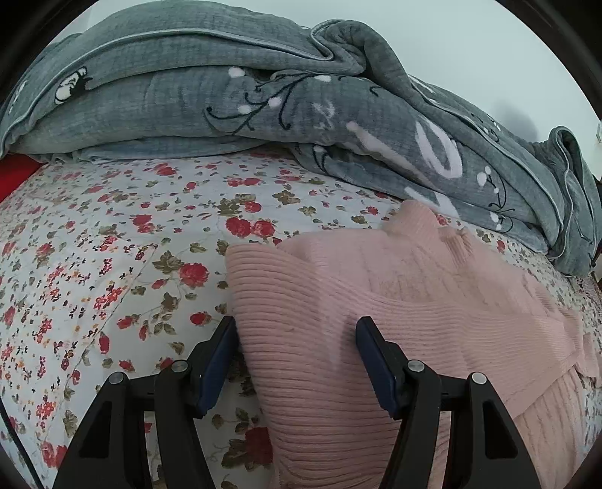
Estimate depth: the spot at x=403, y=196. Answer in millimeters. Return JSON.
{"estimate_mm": 265}
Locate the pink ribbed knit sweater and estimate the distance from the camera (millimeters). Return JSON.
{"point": [376, 301], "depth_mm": 138}
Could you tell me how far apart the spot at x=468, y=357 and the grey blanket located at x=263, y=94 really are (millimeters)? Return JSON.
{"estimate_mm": 312}
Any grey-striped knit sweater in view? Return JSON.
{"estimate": false}
